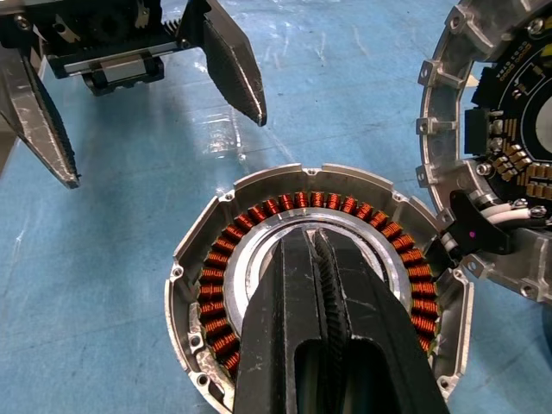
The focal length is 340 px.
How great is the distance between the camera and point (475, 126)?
0.10m

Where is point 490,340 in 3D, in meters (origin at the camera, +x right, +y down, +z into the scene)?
(0.076, 0.045, 0.118)

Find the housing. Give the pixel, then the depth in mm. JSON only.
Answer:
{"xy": [216, 292], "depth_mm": 111}

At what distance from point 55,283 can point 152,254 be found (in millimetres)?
40

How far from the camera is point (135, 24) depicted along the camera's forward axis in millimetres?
152

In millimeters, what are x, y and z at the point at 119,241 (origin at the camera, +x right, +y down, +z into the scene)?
(-68, 14, 149)

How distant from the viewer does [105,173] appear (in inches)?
6.84

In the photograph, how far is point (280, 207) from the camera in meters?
0.13

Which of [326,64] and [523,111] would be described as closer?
[523,111]

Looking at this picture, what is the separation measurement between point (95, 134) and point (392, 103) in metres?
0.17

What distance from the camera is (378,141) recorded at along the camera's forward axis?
185mm

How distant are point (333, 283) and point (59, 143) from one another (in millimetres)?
99

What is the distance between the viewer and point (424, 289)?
0.11m

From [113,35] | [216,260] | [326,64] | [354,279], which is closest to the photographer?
[354,279]

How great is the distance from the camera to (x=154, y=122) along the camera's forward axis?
19.7 cm

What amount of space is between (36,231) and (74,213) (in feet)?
0.06

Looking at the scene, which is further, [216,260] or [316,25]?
[316,25]

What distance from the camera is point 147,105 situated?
0.21 metres
